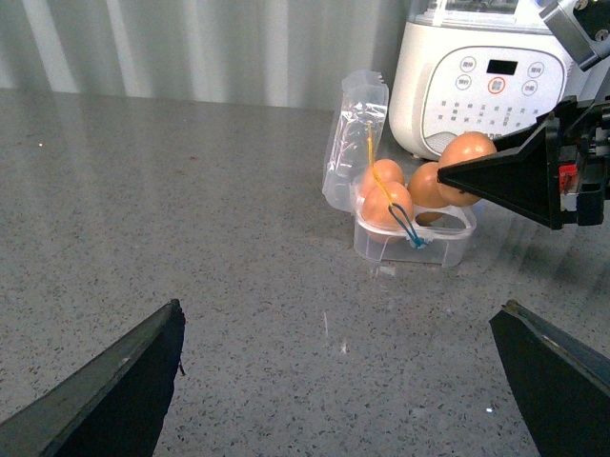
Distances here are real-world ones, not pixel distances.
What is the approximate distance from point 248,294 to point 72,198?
9.63 inches

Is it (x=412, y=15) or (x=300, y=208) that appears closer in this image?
(x=300, y=208)

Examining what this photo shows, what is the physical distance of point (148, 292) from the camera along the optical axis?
0.919ft

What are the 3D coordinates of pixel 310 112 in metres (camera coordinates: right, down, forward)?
(0.011, -0.230, 0.720)

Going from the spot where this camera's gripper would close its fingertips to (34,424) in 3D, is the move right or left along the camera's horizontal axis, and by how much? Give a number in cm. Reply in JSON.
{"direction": "left", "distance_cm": 5.2}

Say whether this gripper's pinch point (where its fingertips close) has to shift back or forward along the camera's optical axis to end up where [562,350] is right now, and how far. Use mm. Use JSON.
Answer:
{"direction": "back", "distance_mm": 24}

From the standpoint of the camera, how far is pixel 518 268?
0.328m

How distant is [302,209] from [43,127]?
0.465m

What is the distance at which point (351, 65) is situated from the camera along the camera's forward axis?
27.26 inches

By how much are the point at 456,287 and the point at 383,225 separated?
0.248ft

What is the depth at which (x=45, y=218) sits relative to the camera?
361mm

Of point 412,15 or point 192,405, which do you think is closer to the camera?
point 192,405

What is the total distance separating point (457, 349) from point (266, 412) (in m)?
0.130

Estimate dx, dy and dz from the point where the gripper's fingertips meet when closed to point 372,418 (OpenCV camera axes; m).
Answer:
(0.028, 0.079, 0.104)

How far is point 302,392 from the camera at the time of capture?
217 millimetres

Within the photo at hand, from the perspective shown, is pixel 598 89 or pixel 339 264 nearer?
pixel 339 264

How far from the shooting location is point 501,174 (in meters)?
0.253

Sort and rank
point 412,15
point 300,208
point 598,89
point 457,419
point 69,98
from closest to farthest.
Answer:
point 457,419
point 300,208
point 412,15
point 598,89
point 69,98

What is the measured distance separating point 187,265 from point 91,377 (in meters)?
0.246

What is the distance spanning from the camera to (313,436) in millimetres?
195

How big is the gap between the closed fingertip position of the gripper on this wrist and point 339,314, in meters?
0.173

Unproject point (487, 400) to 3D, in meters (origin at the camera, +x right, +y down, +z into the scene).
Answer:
(0.105, 0.096, 0.217)

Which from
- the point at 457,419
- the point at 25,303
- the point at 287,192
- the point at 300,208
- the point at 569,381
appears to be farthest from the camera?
the point at 287,192

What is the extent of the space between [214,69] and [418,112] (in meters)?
0.431

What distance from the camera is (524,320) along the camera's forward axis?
0.089m

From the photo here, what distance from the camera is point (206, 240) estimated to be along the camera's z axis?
1.121 ft

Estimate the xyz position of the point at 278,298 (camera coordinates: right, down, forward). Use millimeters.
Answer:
(-19, 47, 281)
